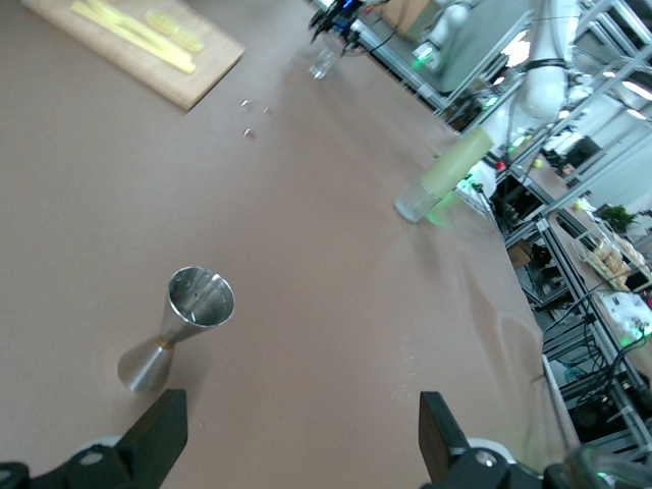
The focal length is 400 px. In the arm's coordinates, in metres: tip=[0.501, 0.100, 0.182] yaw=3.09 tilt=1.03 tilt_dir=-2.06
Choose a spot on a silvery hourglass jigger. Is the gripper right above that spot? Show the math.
Silvery hourglass jigger: pixel (181, 328)
Going straight down, the gripper lands: below the picture
Offset right in the picture ≈ -0.037 m
Offset up in the picture ≈ 0.076 m
Picture right, in the arm's axes = (cos(yaw), sin(yaw)) = (cos(3.09), sin(3.09)) = (-0.999, 0.052)
Picture up, in the arm's axes = (-sin(yaw), cos(yaw)) = (-0.052, -0.999)
Move = offset right × picture right + offset up × picture up = -0.037 × (-0.999, 0.052) + 0.076 × (-0.052, -0.999) = (0.033, -0.078) m
Target = tip + move = (0.501, 0.100) + (0.033, -0.078) = (0.534, 0.022) m
Distance to move = √(0.033² + (-0.078)²) = 0.085 m
Lined up (within 0.02 m)? 0.085 ≥ 0.02, so no
